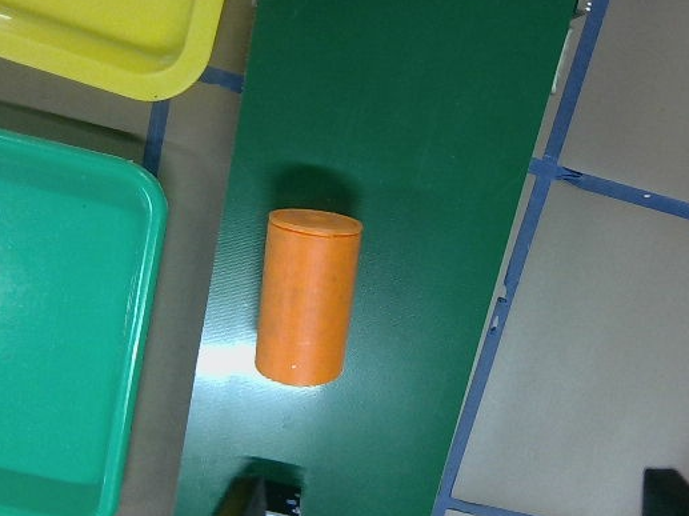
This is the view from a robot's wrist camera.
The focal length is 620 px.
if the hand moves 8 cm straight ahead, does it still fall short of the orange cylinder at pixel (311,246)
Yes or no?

yes

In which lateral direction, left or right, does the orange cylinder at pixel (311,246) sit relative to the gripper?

left

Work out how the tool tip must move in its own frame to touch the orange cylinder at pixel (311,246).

5.6 cm left; 5.5 cm up; 13.3 cm forward

